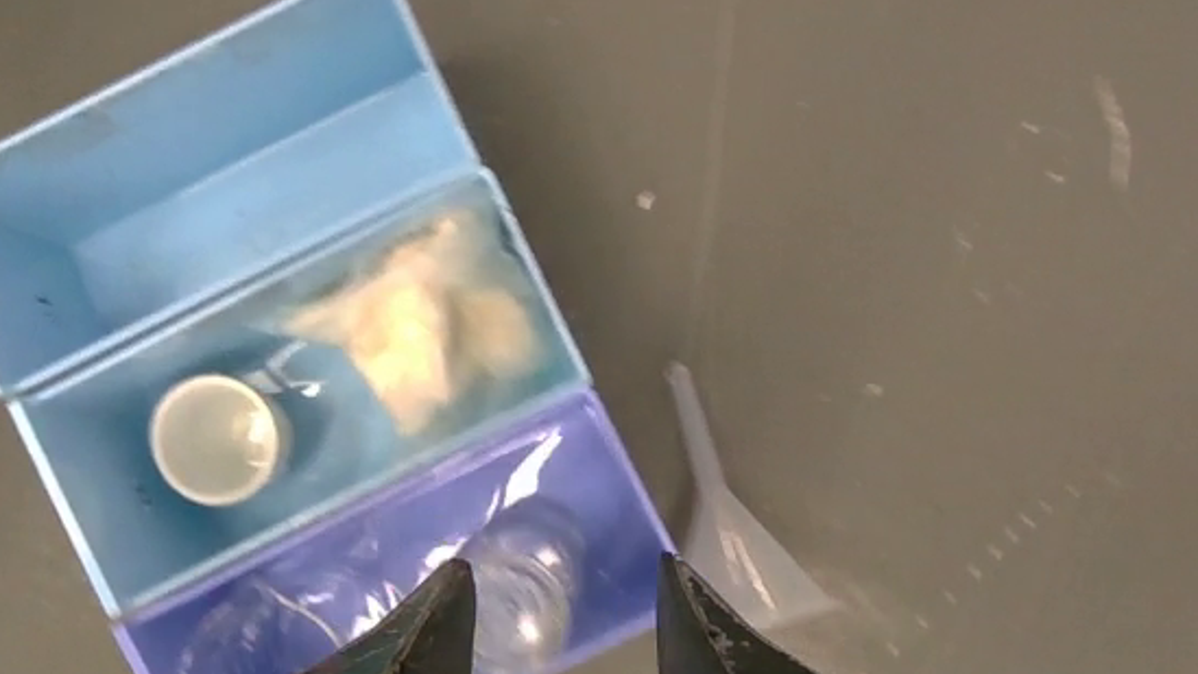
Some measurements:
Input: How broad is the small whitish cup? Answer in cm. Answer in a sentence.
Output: Measured across, the small whitish cup comes to 4.7 cm.
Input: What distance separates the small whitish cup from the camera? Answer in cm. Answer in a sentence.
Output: From the viewpoint of this photo, the small whitish cup is 30.2 cm away.
